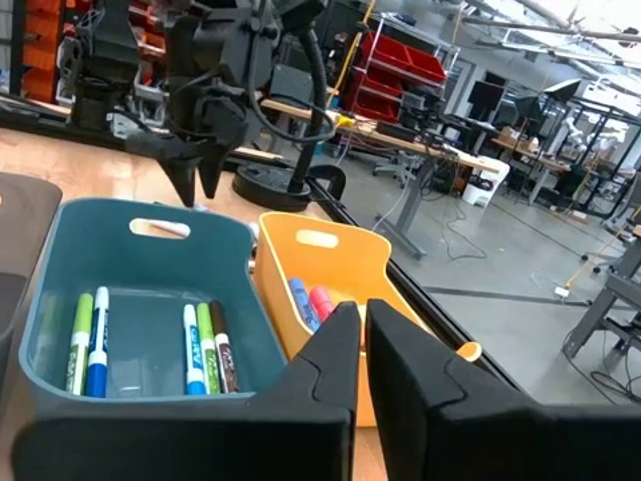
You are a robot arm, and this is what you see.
checking depth order, point (525, 155) or point (389, 266) nearer the camera?
Answer:
point (389, 266)
Does the camera see point (196, 386) from a shorter distance than point (558, 78)? (yes/no)
Answer:
yes
Compute the depth of point (630, 40) in camera coordinates. (in centimetres)
Answer:
about 472 centimetres
Tell me the distance from the viewpoint to point (299, 181). (in centimetres)
Answer:
about 68 centimetres
From where this photo was taken, how far away is point (411, 402), in centimetres?
Answer:
about 7 centimetres
Measure how far point (525, 155) and point (630, 40) are from each other. (in centimetres)
Answer:
about 158 centimetres
